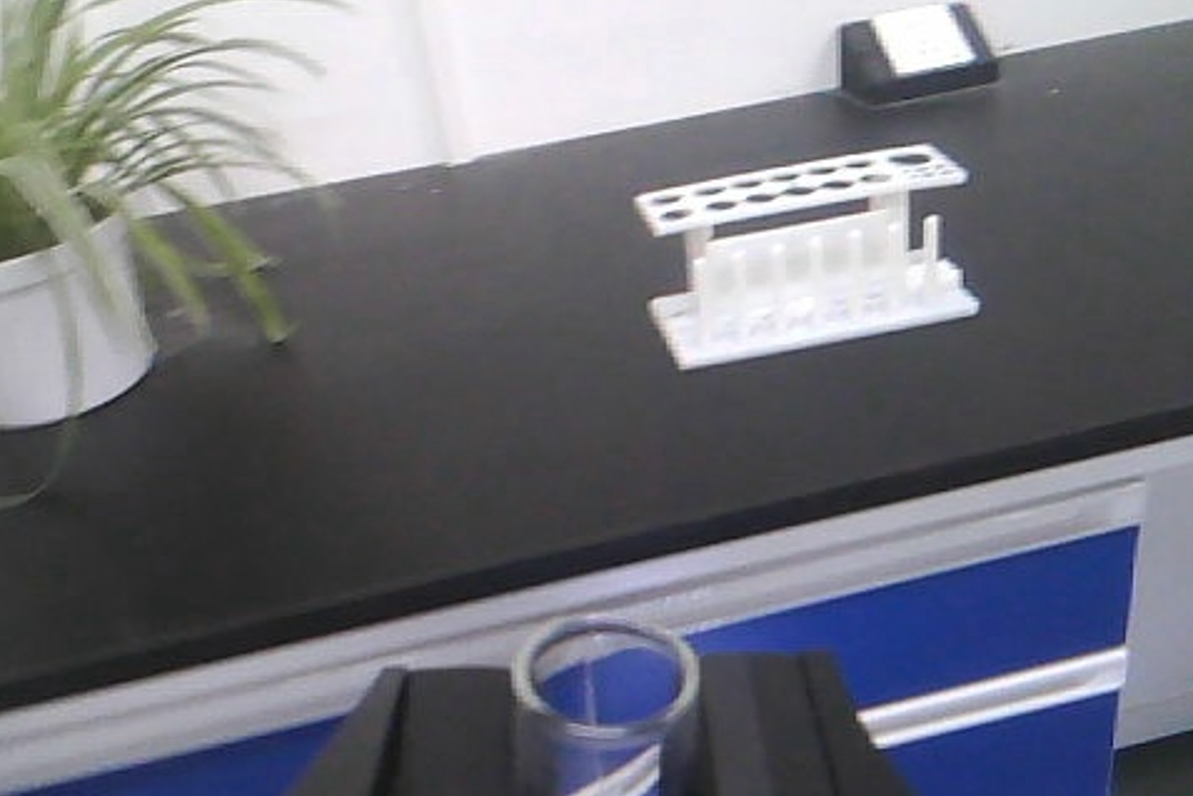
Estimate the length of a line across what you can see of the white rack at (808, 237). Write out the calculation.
Real size ≈ 12.8 cm
Endpoints: (795, 166), (827, 340)
Apparent size = √((827 - 795)² + (340 - 166)²) = 177 px
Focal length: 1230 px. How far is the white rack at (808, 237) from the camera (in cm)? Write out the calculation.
Depth = focal length × real size / apparent size = 1230 × 12.8 / 177 = 88.9 cm
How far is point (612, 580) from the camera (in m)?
0.711
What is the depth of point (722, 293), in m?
0.868
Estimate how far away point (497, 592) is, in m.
0.690
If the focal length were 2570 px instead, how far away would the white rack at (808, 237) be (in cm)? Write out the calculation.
Depth = focal length × real size / apparent size = 2570 × 12.8 / 177 = 185.9 cm
